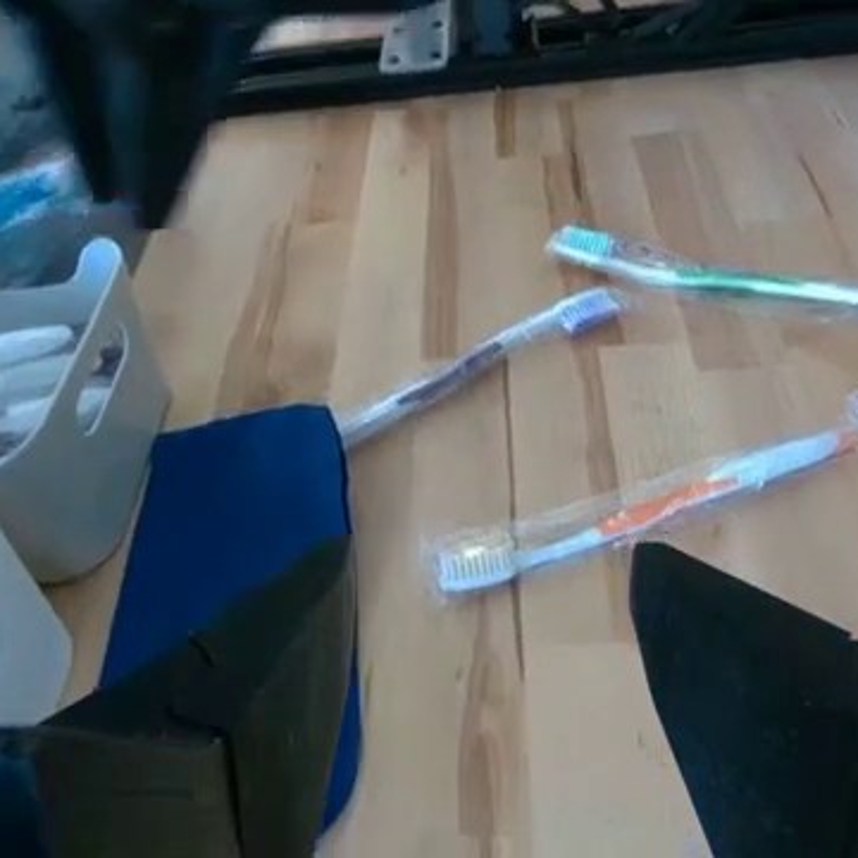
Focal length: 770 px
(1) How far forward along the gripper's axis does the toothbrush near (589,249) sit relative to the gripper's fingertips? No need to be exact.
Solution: Roughly 33 centimeters.
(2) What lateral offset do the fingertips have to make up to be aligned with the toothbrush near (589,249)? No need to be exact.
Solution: It comes to 8 centimeters right.
